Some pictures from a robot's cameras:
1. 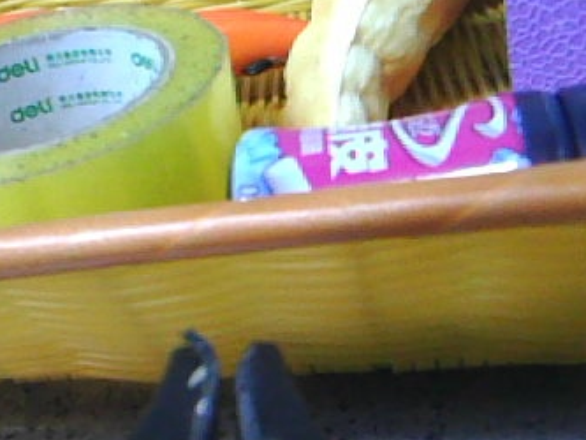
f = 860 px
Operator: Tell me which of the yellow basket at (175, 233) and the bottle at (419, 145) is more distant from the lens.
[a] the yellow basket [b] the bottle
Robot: b
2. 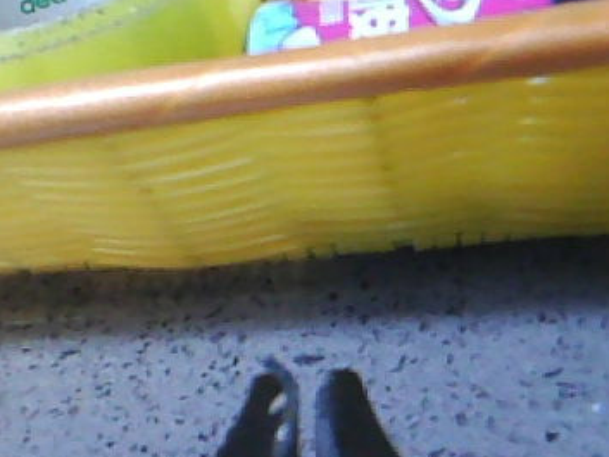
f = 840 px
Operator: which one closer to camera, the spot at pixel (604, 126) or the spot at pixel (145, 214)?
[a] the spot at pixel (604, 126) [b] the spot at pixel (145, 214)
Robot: a
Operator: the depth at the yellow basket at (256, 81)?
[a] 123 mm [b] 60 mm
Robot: a
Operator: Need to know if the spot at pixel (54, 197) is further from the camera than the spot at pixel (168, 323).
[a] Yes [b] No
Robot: b
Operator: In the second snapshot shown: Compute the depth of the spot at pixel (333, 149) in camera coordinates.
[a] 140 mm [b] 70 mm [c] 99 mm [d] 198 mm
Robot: a
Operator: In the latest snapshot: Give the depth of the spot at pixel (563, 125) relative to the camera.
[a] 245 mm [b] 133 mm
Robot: b
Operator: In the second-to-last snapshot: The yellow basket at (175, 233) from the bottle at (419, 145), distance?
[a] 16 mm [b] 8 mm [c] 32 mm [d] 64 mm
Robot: d
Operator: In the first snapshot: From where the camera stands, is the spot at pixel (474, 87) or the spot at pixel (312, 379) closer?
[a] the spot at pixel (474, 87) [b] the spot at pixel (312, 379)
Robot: b
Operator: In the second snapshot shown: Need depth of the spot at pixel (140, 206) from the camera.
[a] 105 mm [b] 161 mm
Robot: b
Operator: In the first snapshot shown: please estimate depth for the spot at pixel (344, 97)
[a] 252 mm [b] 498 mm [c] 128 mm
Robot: a
